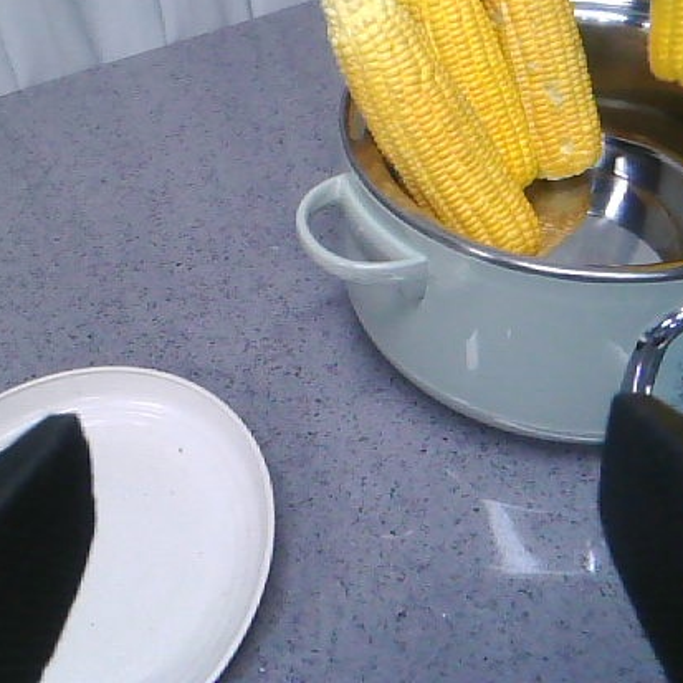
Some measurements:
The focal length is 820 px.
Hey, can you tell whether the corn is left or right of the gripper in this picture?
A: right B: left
A: right
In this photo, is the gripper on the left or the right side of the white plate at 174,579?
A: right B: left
A: right
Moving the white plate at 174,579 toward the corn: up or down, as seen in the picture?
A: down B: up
B: up
